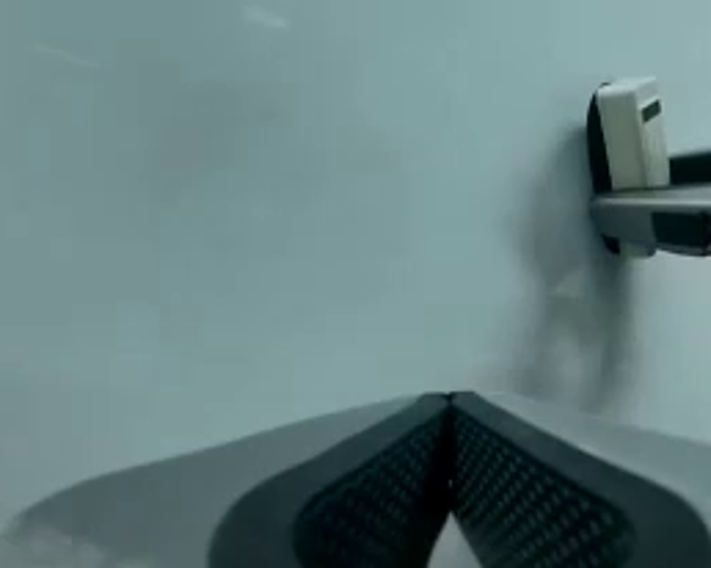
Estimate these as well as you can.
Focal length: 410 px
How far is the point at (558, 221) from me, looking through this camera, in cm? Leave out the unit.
22.9
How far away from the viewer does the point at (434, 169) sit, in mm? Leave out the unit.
200
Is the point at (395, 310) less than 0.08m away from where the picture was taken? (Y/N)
N
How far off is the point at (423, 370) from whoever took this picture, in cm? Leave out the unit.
20.6
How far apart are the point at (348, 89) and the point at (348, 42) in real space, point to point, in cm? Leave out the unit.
2.4
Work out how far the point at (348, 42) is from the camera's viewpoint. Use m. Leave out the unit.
0.176
